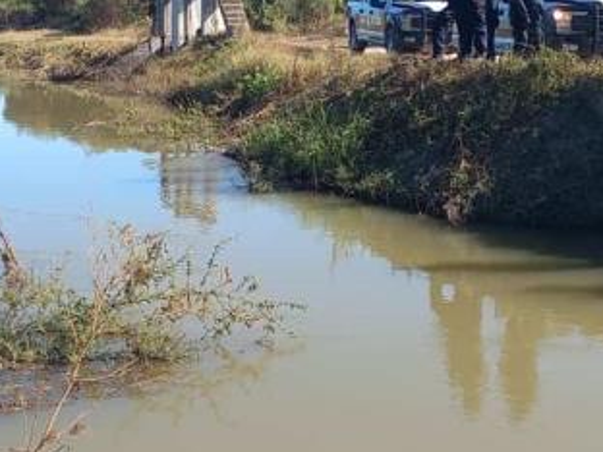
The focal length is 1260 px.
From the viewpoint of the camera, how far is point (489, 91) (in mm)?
15324

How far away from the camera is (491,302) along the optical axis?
37.0 feet

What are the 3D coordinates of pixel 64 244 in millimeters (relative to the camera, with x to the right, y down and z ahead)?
(-2459, 191, 12915)

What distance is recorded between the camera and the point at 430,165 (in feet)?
50.3

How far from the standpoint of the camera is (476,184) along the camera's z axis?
47.3 feet

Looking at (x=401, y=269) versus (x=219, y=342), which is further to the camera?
(x=401, y=269)

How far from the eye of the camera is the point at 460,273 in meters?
12.3

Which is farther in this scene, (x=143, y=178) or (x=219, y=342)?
(x=143, y=178)

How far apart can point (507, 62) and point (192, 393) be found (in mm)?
8333

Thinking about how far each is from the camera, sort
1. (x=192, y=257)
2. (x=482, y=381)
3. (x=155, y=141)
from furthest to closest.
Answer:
1. (x=155, y=141)
2. (x=192, y=257)
3. (x=482, y=381)

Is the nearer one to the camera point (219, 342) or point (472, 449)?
point (472, 449)

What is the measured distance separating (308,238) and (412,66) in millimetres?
4101

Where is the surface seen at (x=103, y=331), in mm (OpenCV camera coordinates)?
(-1411, 749, 8879)

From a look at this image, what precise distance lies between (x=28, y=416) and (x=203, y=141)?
13142mm

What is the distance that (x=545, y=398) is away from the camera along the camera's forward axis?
864cm

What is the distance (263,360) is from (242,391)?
71 cm

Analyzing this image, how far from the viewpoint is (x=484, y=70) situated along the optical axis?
15721 millimetres

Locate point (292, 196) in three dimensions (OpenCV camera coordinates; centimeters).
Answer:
(-13, -39, 1636)

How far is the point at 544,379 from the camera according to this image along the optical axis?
910 centimetres

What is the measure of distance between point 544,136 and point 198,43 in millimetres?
16446

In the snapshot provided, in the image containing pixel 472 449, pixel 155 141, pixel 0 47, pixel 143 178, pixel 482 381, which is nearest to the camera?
pixel 472 449

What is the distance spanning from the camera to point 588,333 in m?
10.3

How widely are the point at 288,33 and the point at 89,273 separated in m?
22.7
